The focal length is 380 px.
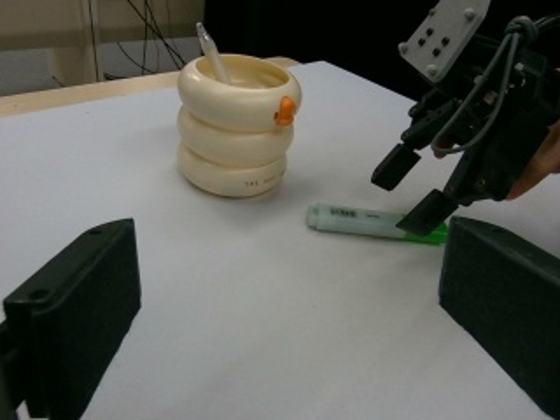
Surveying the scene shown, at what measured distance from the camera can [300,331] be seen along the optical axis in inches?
9.52

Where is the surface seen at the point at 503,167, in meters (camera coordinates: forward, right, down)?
(0.242, 0.138, -0.027)

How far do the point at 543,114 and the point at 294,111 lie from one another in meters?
0.161

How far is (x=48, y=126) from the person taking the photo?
37.2cm

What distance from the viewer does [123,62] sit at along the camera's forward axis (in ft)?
6.654

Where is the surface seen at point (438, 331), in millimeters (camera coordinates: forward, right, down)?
(264, 108, 83)

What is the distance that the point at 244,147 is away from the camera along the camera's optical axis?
299mm

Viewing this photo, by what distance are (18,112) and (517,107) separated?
0.487m

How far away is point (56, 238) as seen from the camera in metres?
0.262

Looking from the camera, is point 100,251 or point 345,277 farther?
point 345,277

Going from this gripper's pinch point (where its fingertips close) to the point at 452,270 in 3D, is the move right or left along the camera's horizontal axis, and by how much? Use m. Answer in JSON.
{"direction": "right", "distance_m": 0.039}

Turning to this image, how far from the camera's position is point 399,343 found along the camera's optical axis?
250 millimetres

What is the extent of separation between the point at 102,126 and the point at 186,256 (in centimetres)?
20.8

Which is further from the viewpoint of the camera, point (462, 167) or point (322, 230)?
point (322, 230)

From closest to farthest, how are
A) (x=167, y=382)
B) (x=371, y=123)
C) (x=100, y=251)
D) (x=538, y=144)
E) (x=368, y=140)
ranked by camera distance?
(x=100, y=251) < (x=167, y=382) < (x=538, y=144) < (x=368, y=140) < (x=371, y=123)

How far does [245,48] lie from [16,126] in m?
1.095

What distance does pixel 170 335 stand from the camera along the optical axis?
222 mm

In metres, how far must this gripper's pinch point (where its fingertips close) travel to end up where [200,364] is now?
0.135

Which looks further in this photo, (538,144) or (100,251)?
(538,144)

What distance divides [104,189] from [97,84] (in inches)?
11.09

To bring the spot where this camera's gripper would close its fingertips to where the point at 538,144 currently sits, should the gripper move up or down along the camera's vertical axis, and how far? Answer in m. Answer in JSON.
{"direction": "up", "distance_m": 0.048}

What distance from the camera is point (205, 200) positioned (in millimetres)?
328

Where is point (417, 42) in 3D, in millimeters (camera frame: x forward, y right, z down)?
(259, 92, -112)

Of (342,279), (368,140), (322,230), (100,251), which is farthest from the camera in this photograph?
(368,140)

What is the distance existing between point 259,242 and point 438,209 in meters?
0.132

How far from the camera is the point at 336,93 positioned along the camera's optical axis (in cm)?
59.1

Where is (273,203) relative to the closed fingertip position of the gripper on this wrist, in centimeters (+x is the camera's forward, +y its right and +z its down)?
(22.8, -1.0, -1.3)
